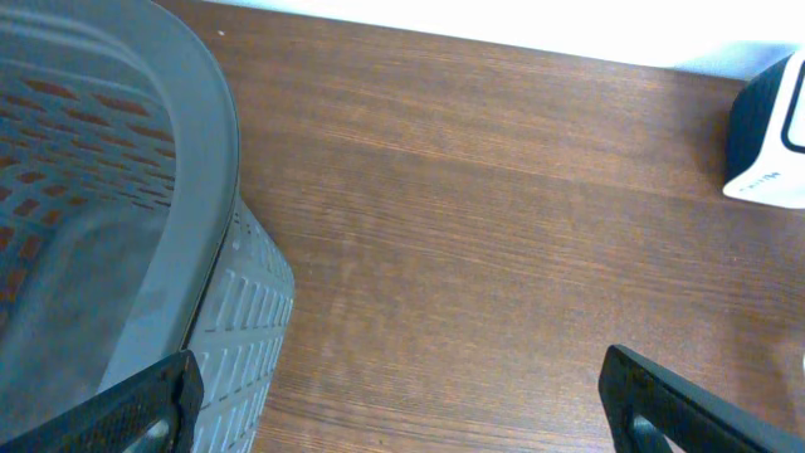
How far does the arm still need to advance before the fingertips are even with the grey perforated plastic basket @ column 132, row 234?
27.0 cm
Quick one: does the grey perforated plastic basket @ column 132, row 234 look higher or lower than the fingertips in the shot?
higher
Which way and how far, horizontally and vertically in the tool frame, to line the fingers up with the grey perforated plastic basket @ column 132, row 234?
left by 25.7 cm, down by 10.3 cm
